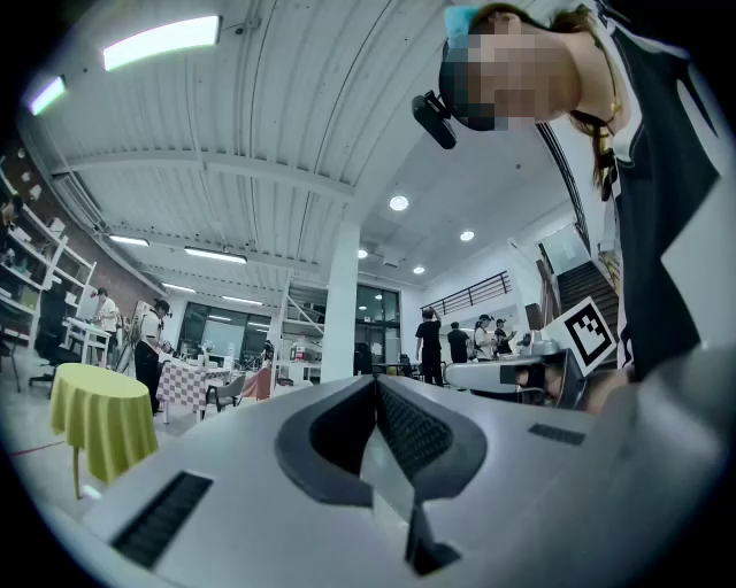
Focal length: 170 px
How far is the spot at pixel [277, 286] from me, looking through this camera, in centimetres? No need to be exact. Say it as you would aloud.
four hundred forty-two centimetres
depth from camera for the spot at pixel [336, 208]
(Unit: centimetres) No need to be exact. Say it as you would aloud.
two hundred fifteen centimetres
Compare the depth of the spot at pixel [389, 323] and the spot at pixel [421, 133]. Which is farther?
the spot at pixel [389, 323]
